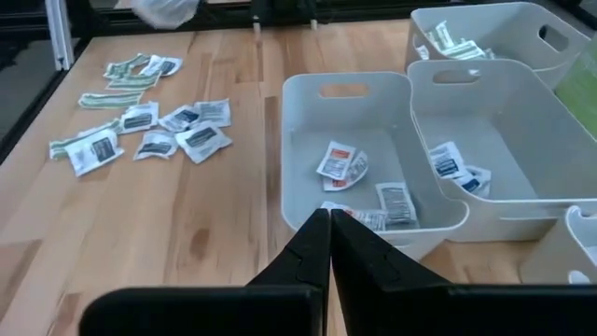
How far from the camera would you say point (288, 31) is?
0.56m

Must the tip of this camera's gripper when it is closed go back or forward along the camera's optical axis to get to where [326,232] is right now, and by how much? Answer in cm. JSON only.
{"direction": "back", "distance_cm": 2.6}

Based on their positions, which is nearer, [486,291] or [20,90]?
[486,291]

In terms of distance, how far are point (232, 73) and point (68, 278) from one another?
0.34 metres

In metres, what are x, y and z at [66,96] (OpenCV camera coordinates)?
(-0.349, -0.103, 0.439)

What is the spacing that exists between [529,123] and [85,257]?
475 millimetres

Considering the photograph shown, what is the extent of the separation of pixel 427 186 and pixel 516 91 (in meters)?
0.18

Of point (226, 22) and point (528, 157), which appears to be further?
point (226, 22)

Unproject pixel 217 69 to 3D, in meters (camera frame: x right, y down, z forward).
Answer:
(-0.138, -0.156, 0.483)

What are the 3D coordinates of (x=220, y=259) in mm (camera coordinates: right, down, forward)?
(-77, 85, 279)

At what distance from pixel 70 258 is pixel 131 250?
0.184ft

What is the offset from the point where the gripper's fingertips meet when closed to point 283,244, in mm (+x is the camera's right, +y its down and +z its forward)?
(-31, 55, 180)

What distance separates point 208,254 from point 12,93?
1.396 feet

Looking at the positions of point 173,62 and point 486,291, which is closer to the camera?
point 486,291

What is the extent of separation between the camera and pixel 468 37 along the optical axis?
18.41 inches

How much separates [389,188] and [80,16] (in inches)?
23.72

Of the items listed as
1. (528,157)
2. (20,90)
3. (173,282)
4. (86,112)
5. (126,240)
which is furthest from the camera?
(20,90)

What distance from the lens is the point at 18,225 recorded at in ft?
0.99

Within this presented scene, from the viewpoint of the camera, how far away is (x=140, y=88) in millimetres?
447

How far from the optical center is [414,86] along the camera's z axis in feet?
1.18

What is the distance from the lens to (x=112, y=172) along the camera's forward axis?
34.7cm

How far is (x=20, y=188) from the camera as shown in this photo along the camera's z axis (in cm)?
33.2

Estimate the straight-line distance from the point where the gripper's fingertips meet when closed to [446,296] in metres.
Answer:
0.07

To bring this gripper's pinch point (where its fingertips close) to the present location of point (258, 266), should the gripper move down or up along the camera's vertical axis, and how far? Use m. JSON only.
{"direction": "down", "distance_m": 0.072}

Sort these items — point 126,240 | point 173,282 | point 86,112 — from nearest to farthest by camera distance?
1. point 173,282
2. point 126,240
3. point 86,112

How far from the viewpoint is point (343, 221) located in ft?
0.30

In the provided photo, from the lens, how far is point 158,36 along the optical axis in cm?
55.4
